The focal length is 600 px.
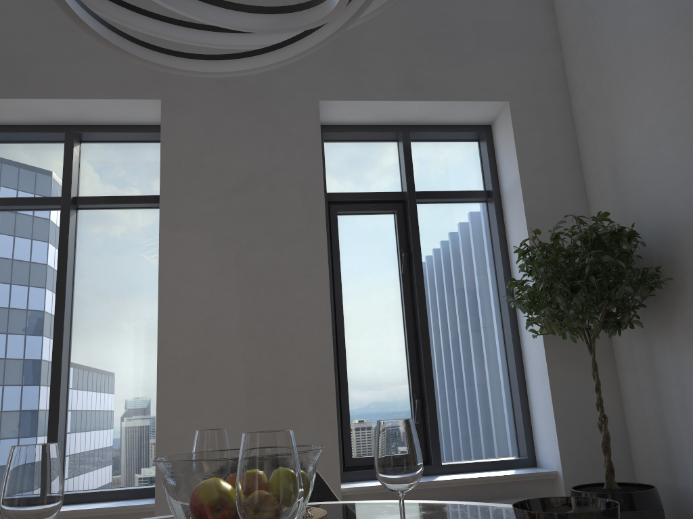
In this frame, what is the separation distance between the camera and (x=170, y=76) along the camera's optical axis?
12.6 feet

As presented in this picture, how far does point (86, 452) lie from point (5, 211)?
1.66m

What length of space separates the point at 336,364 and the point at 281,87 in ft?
6.01

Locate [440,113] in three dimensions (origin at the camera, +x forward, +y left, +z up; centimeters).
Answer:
(420, -66, 102)

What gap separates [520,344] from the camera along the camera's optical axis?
13.2 ft

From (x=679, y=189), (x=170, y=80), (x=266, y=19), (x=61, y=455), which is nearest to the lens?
(x=266, y=19)

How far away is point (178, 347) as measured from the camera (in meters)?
3.42

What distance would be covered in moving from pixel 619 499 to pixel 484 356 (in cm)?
135

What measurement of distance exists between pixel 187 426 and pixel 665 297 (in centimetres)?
269

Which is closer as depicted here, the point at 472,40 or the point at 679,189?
the point at 679,189

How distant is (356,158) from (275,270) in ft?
3.98

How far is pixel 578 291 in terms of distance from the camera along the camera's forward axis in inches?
128

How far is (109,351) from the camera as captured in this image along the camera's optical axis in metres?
3.81

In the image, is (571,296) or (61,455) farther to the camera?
(61,455)

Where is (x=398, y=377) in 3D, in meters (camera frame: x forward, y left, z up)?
(3.99, -0.34, -0.79)

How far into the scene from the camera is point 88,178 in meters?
4.08

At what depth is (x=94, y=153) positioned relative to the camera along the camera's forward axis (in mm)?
4130

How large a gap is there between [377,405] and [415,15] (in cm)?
269

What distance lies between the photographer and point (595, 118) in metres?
3.86

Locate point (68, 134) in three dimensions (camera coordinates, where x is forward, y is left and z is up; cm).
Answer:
(401, 186, 84)

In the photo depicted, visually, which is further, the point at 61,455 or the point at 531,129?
the point at 531,129

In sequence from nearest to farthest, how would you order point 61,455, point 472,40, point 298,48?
point 298,48, point 61,455, point 472,40

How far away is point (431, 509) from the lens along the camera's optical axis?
144cm
